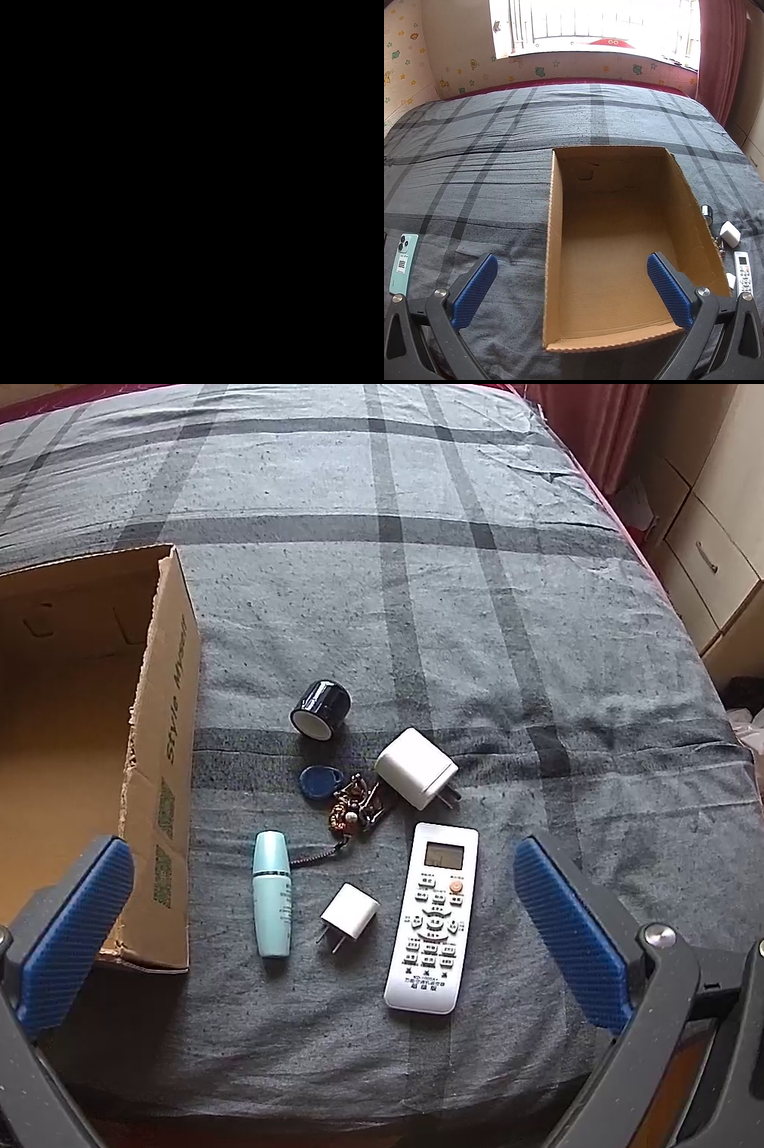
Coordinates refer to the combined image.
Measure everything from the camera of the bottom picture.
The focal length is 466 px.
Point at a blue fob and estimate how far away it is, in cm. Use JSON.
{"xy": [318, 783], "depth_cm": 34.7}
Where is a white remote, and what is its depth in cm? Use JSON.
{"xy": [434, 916], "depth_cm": 28.1}
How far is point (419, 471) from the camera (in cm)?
60.5
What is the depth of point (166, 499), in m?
0.561
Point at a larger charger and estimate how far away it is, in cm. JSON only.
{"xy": [415, 769], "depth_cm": 33.3}
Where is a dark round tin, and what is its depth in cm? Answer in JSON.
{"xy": [320, 709], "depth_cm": 35.1}
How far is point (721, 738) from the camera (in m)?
0.348
